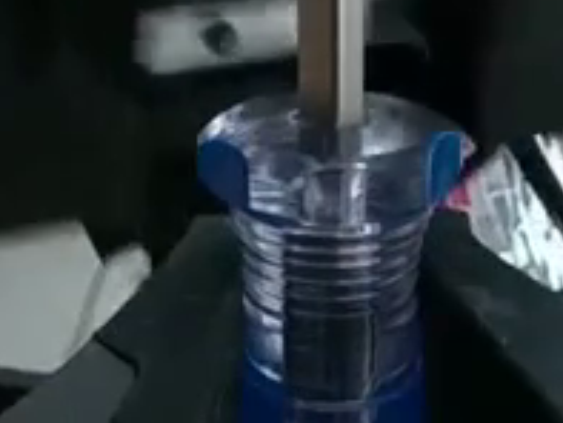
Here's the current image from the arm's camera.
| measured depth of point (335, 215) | 9.0 centimeters |
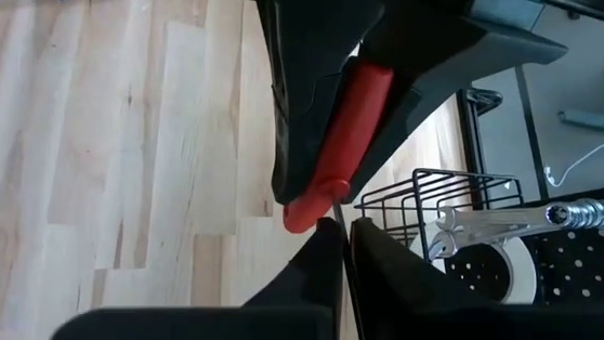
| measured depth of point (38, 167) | 33.3 centimeters |
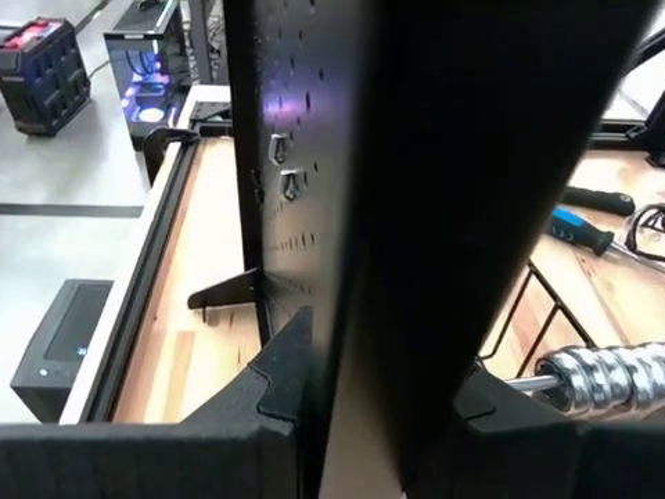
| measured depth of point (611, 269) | 54.2 centimeters |
